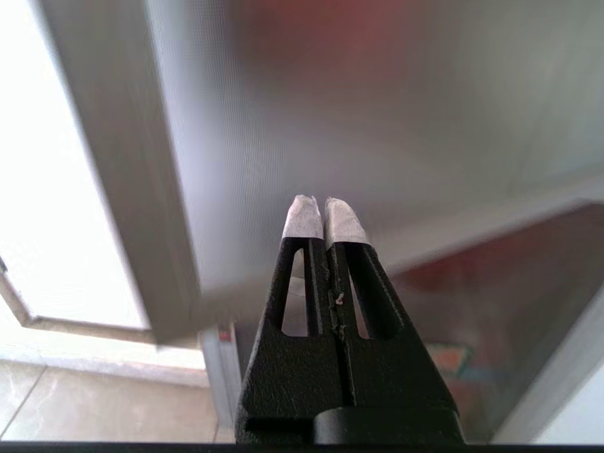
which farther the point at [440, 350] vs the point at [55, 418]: The point at [55, 418]
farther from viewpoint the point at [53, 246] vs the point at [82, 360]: The point at [82, 360]
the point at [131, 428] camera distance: 45in
